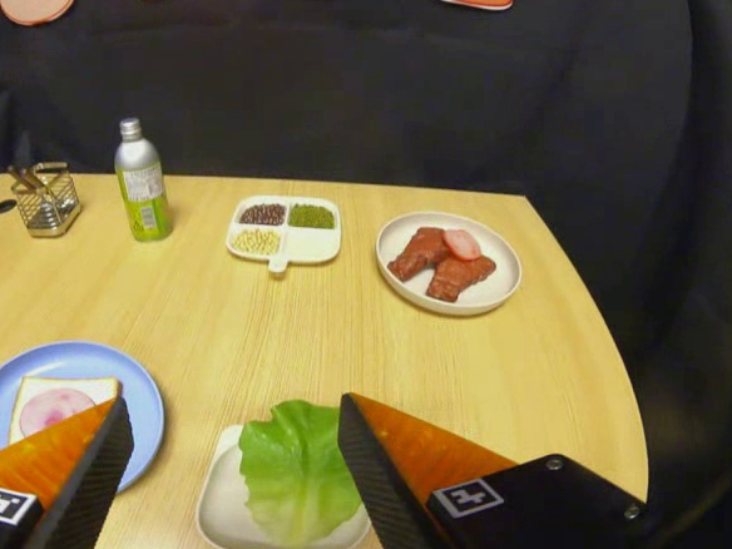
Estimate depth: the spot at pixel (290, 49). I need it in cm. 59.9
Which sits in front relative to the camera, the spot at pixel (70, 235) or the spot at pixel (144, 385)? spot at pixel (144, 385)
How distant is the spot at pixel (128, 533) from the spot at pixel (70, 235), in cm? 52.0
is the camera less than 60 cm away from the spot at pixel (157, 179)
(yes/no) yes
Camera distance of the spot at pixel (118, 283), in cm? 46.0
